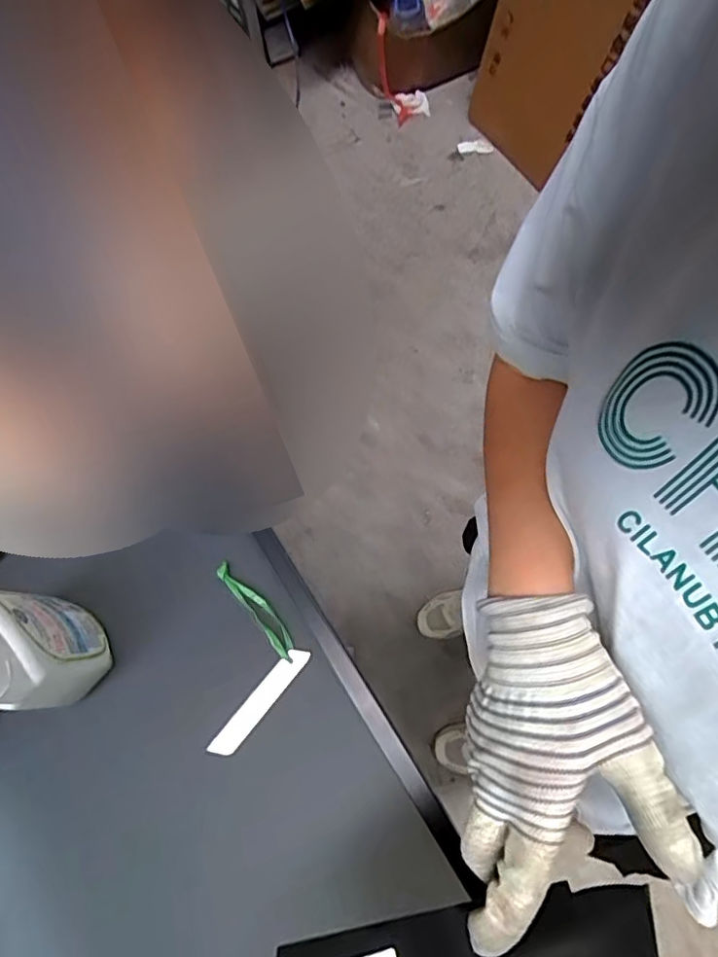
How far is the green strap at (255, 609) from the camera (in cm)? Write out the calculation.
Edge pixels: (219, 565), (291, 658)
True span ≈ 10.0 cm
Apparent span = √((291 - 219)² + (658 - 565)²) = 118 px
Focal length ≈ 550 px
Distance from the camera = focal length · true span / apparent span = 550 · 10.0 / 118 = 46.6 cm
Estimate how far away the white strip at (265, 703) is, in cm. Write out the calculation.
Edge pixels: (303, 650), (216, 755)
True span ≈ 11.3 cm
Apparent span = √((303 - 216)² + (755 - 650)²) = 136 px
Distance from the camera = focal length · true span / apparent span = 550 · 11.3 / 136 = 45.7 cm
